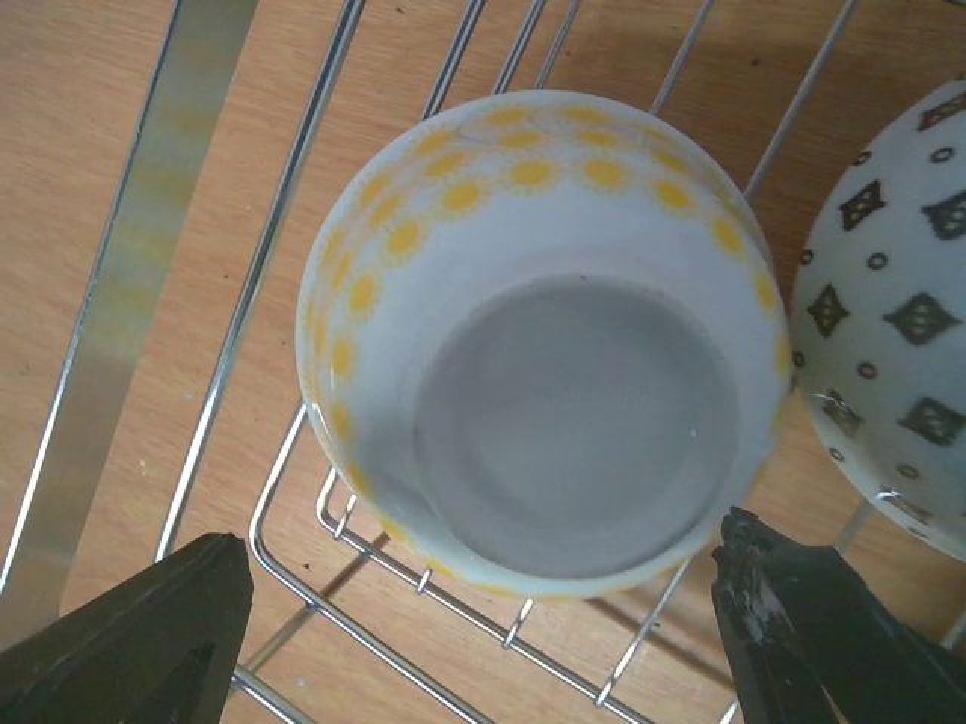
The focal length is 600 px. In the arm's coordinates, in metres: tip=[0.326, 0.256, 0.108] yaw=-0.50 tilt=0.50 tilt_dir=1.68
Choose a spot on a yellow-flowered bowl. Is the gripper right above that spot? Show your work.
Yellow-flowered bowl: pixel (541, 338)
Where the gripper would land: (502, 542)
Gap right in the picture ≈ 0.006 m
Gap up in the picture ≈ 0.036 m
Picture right, in the arm's axes = (cos(yaw), sin(yaw)) = (cos(-0.50), sin(-0.50)) = (0.878, -0.479)
Picture up, in the arm's axes = (-sin(yaw), cos(yaw)) = (0.479, 0.878)
Move = gap right × picture right + gap up × picture up = 0.006 × (0.878, -0.479) + 0.036 × (0.479, 0.878) = (0.023, 0.029) m
New position = tip + move = (0.326, 0.256) + (0.023, 0.029) = (0.349, 0.285) m
Length of the move = √(0.023² + 0.029²) = 0.037 m
Lined up (within 0.02 m)? 0.037 ≥ 0.02, so no
